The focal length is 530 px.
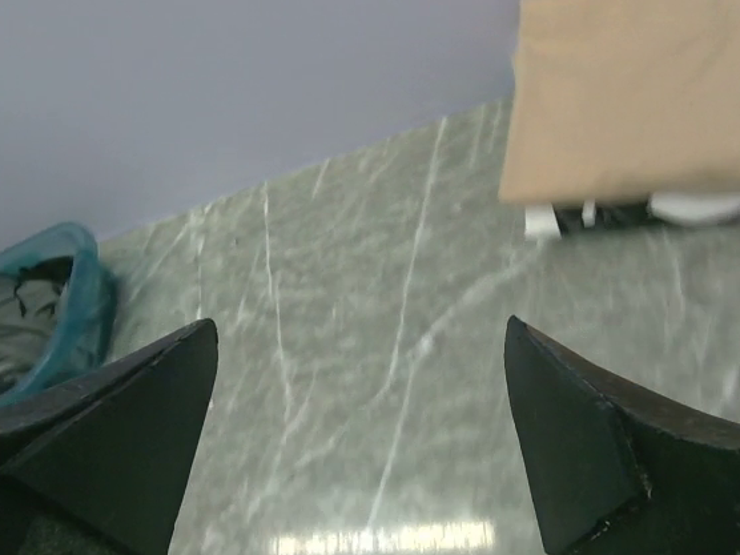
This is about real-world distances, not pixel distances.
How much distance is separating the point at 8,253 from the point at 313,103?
481 millimetres

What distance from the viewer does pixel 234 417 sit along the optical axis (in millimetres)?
508

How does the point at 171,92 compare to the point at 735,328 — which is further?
the point at 171,92

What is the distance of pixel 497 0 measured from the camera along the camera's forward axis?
0.479 meters

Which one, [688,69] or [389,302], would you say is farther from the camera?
[389,302]

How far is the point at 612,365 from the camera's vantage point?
1.243 feet

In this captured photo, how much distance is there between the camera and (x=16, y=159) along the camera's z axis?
0.637 metres

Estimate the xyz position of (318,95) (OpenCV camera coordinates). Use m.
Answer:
(-0.056, -0.198, 0.565)

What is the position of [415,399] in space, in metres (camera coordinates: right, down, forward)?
(0.038, 0.101, 0.434)

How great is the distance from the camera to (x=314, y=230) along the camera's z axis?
587 mm

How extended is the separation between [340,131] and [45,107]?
1.068 ft

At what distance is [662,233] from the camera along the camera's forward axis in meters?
0.410

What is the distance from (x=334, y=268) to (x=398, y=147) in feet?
0.535

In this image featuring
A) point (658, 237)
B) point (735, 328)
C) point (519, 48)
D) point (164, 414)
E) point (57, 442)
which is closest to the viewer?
point (57, 442)

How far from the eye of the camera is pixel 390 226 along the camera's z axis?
1.772 feet

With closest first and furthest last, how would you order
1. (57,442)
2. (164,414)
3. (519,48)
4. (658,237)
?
(57,442)
(164,414)
(658,237)
(519,48)

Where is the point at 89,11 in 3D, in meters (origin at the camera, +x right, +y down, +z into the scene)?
(-0.261, -0.248, 0.481)

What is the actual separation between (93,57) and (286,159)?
0.745ft

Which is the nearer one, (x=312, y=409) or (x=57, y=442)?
(x=57, y=442)

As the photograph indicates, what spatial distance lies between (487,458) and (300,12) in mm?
424

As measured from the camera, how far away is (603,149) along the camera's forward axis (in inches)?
15.20

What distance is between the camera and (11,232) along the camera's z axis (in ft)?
2.481

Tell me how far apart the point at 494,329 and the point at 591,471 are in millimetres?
353
